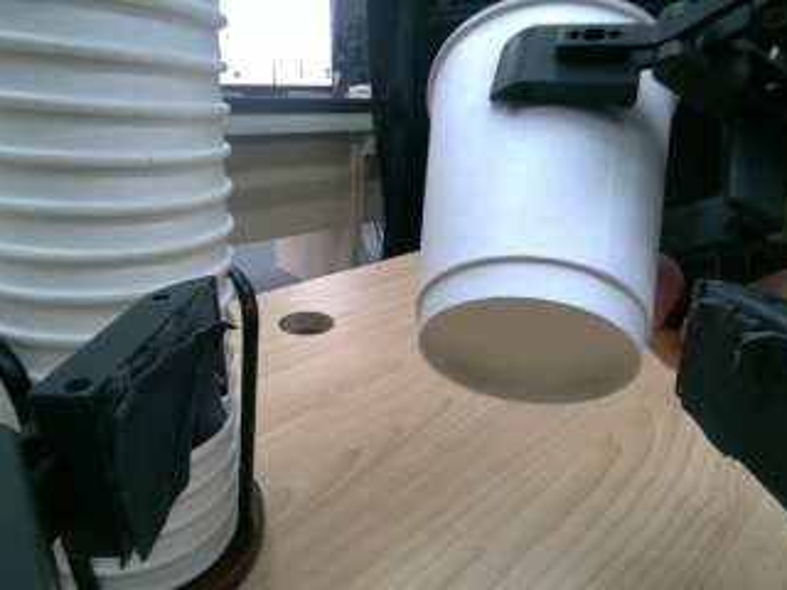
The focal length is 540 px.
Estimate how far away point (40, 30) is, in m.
0.135
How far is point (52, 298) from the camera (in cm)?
15.7
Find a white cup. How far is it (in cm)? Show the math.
Pixel: (544, 173)
Edges: (426, 193), (659, 204)
Span in pixels = sqrt((659 - 426)^2 + (204 - 193)^2) = 233 px
Real span ≈ 6.4 cm
Depth = focal length * real span / span in pixels = 540 * 6.4 / 233 = 14.8 cm
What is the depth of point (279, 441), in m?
0.324
